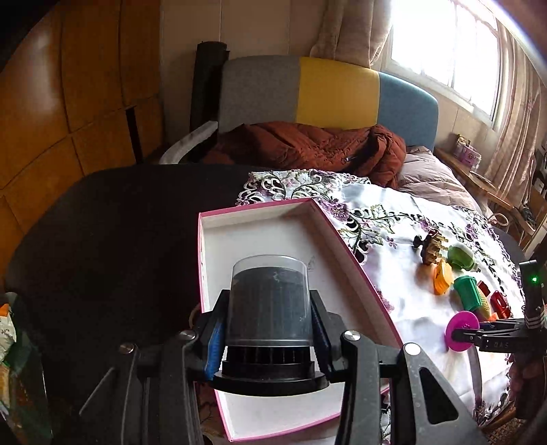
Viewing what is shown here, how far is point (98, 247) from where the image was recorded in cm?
29.1

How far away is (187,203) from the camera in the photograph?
1.254ft

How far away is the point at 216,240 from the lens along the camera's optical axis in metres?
0.310

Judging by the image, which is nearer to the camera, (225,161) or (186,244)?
(186,244)

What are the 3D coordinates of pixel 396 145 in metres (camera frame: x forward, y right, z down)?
(0.636, 0.487, -0.358)

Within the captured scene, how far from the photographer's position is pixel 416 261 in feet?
0.975

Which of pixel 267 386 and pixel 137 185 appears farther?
pixel 137 185

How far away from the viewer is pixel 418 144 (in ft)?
2.579

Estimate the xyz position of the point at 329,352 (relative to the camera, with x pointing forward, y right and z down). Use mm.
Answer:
(68, 23, 42)

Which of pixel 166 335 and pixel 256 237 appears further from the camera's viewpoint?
pixel 256 237

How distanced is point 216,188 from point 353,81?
0.839m

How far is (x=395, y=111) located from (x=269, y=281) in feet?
3.520

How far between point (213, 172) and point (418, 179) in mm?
677

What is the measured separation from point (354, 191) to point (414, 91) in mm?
847

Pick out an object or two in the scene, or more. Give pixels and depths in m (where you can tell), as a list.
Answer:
- dark wooden panelling [68, 102]
- clear-capped black cylindrical canister [269, 304]
- pink-rimmed white cardboard box [333, 258]: 0.289 m

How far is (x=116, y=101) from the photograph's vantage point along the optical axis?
0.659m

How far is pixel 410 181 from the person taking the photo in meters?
0.599

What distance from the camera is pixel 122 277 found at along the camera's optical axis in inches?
10.01
